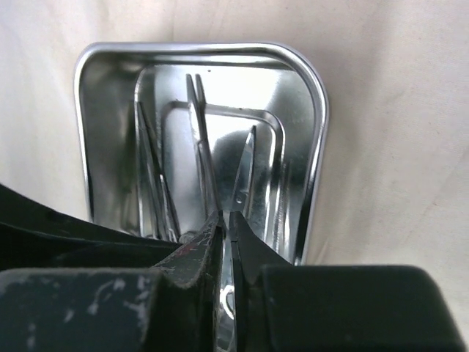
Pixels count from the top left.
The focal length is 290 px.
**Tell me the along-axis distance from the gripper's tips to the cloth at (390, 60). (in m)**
Still 0.045 metres.

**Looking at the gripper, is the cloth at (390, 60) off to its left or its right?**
Right, I think.

